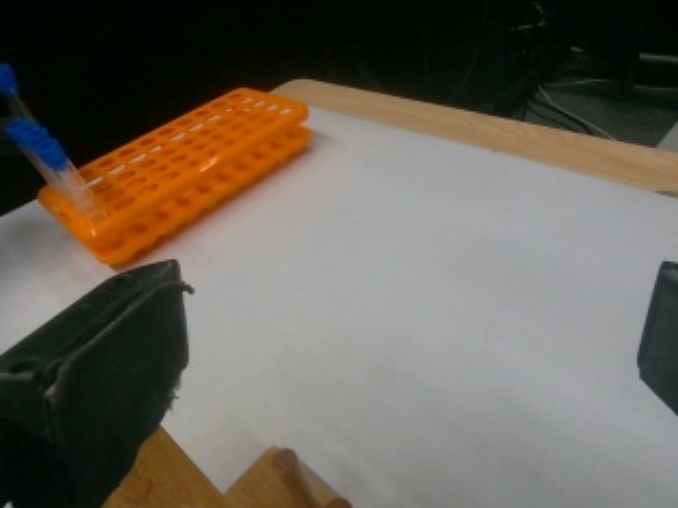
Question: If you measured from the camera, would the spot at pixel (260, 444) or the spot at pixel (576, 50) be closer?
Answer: spot at pixel (260, 444)

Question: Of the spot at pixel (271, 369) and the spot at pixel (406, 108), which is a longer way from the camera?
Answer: spot at pixel (406, 108)

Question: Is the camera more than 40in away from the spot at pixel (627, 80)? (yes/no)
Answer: Yes.

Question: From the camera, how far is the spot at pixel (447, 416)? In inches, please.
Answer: 9.8

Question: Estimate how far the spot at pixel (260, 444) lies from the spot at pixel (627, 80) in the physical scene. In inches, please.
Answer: 67.1

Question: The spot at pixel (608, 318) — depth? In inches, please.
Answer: 10.7

